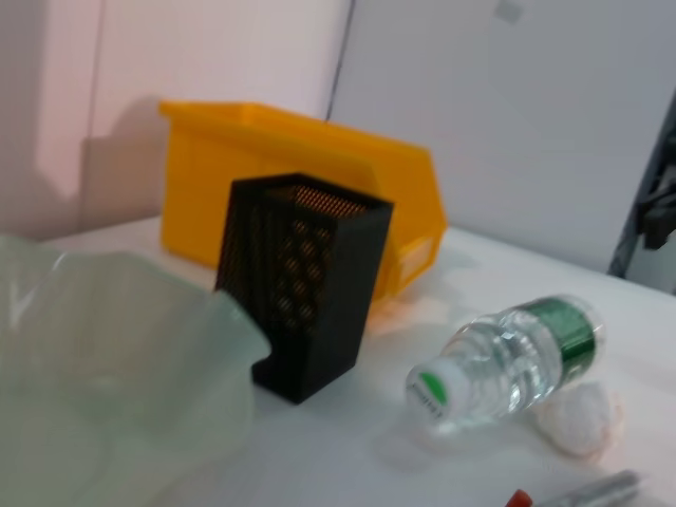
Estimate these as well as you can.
* **gripper opening for the paper ball near (580, 415):** 43 mm
* **camera depth of the pen holder near (307, 286):** 343 mm
* **the paper ball near (580, 415) depth (from camera):** 365 mm
